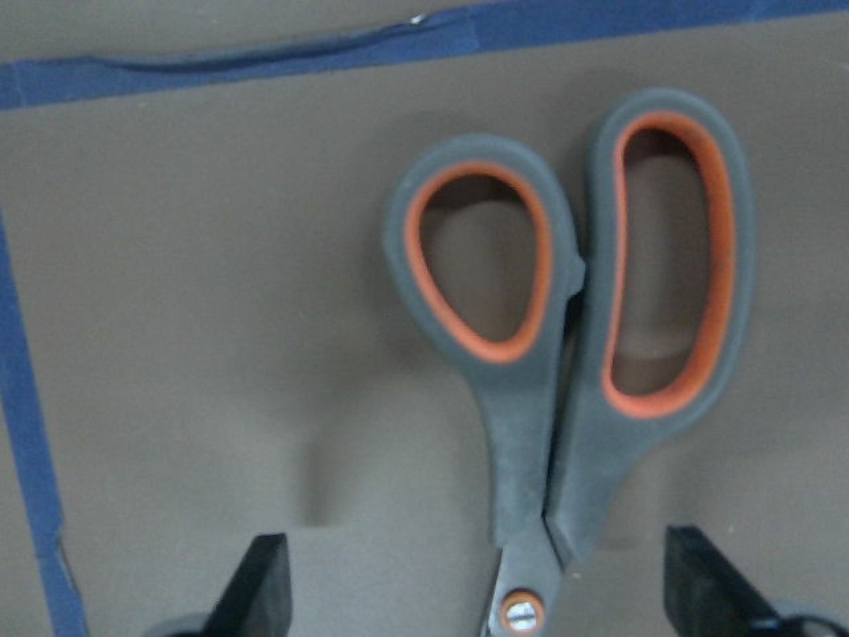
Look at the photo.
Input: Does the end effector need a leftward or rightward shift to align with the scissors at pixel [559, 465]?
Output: right
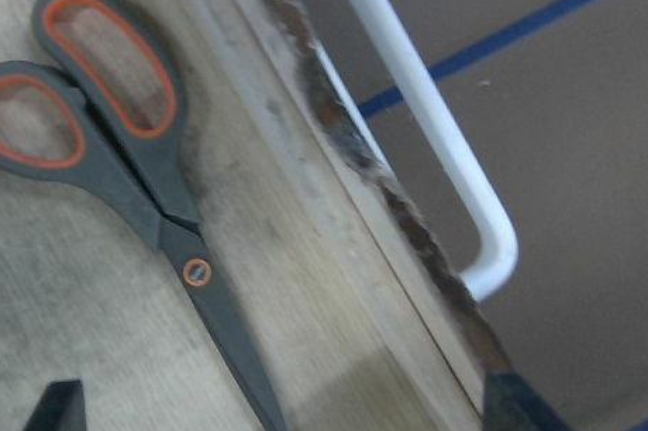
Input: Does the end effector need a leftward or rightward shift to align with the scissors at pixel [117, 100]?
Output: left
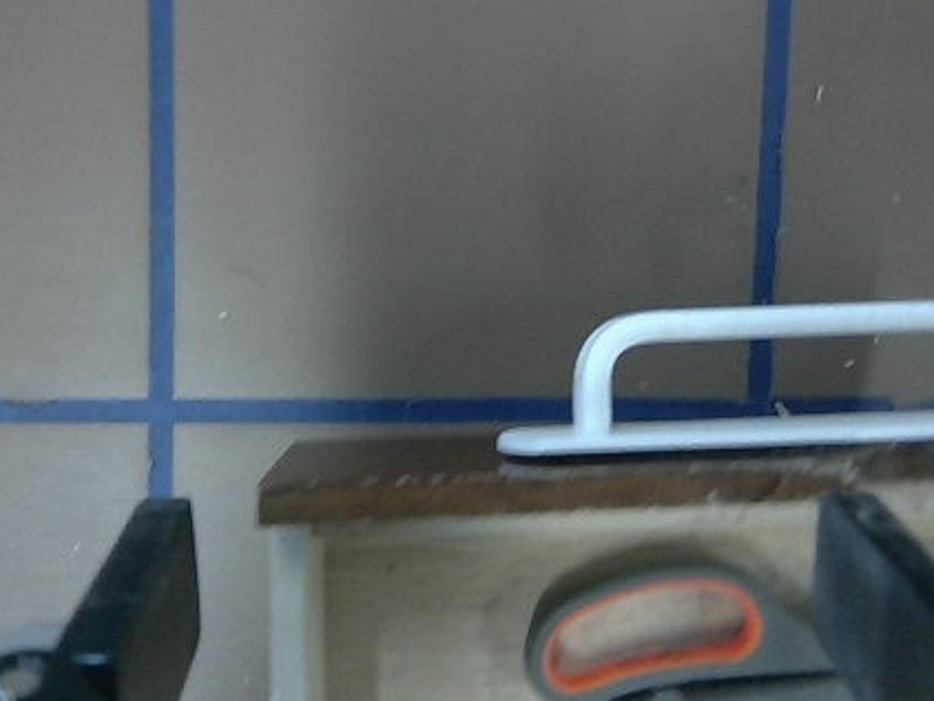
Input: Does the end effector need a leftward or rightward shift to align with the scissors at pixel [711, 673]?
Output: right
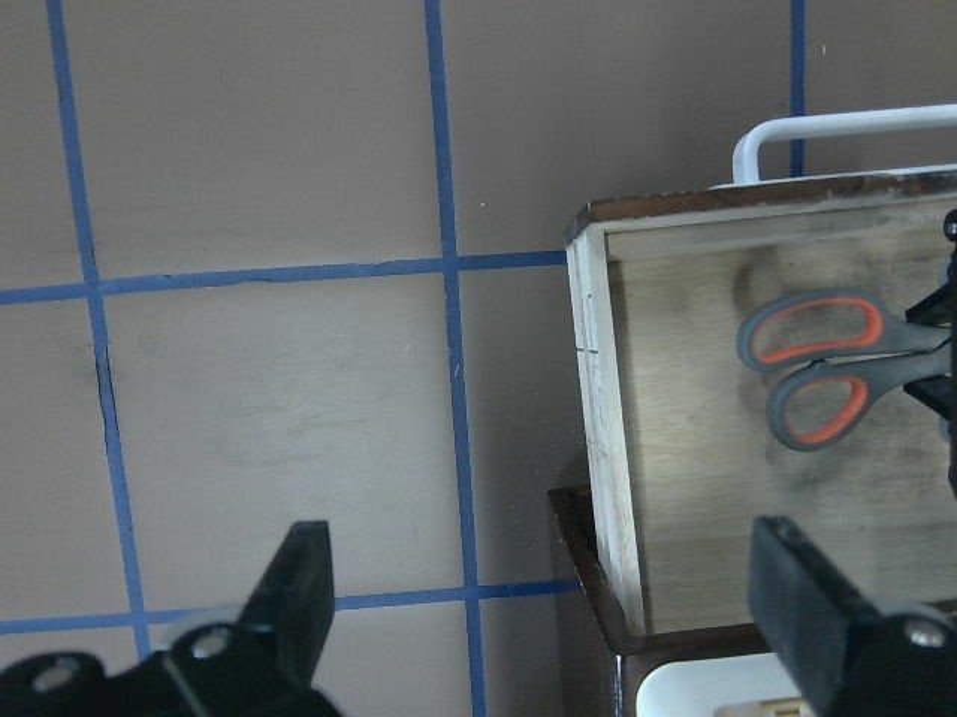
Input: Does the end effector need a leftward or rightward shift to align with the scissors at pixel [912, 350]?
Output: right
